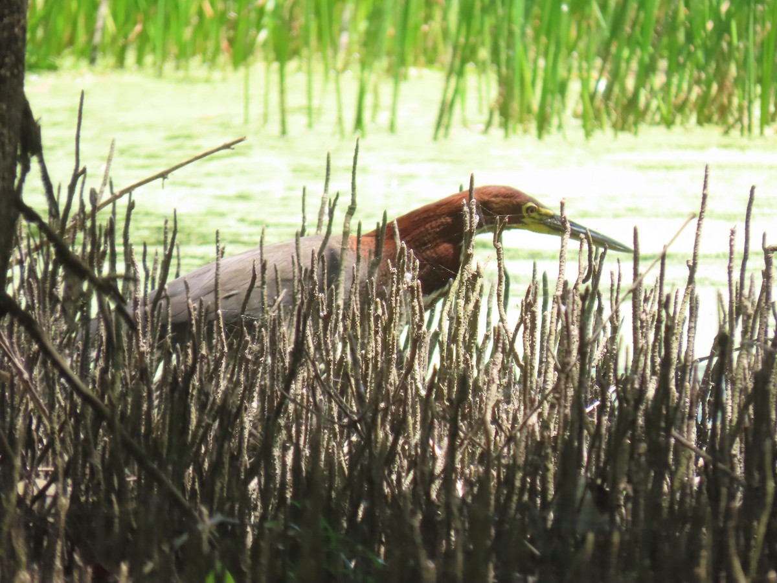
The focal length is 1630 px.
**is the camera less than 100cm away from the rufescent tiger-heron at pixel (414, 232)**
No.

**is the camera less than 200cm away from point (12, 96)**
Yes.

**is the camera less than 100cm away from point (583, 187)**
No.

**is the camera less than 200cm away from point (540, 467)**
Yes.

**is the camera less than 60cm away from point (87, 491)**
No.

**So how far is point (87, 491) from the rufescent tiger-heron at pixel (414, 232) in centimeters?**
It comes to 55.4cm.

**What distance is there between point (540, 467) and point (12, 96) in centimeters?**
That's roughly 40.6cm.

